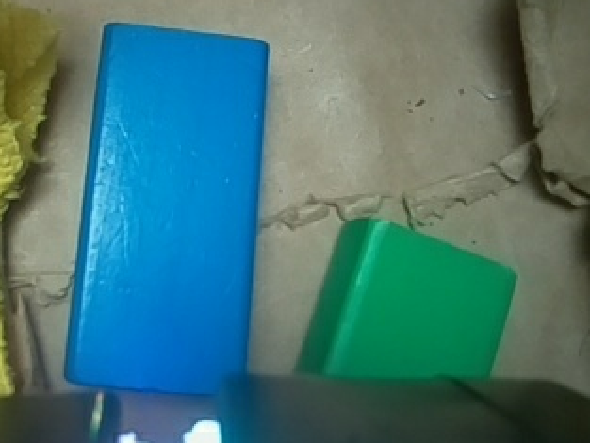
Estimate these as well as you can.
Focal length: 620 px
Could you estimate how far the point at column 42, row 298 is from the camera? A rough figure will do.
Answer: 102 mm.
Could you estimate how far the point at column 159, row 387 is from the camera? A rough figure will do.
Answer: 94 mm.
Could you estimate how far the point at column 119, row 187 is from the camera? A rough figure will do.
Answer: 96 mm.
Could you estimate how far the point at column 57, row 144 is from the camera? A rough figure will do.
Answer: 107 mm.
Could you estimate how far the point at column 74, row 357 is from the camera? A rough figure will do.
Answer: 91 mm.
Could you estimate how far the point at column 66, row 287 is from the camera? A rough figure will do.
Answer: 103 mm.
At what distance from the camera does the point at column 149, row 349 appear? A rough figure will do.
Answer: 95 mm.
